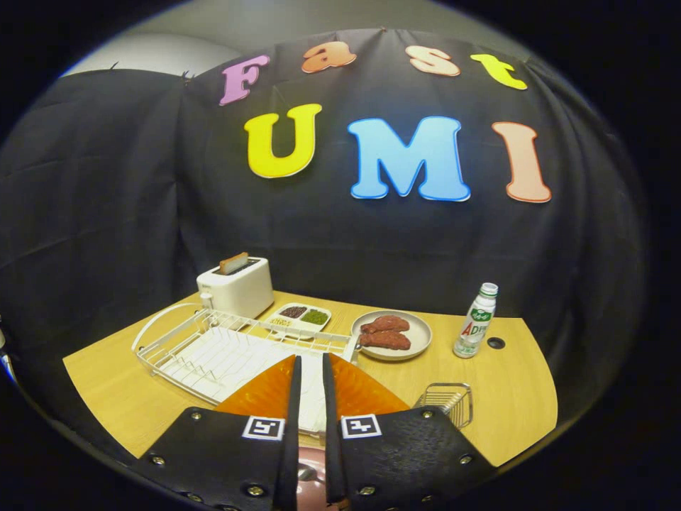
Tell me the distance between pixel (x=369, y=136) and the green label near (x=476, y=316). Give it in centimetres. 63.5
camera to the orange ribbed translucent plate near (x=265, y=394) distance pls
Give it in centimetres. 8.4
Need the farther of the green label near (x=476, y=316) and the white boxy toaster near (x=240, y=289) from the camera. white boxy toaster
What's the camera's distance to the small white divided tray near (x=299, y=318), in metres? 0.611
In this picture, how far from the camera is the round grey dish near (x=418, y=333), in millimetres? 542
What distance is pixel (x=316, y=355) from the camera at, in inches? 18.0
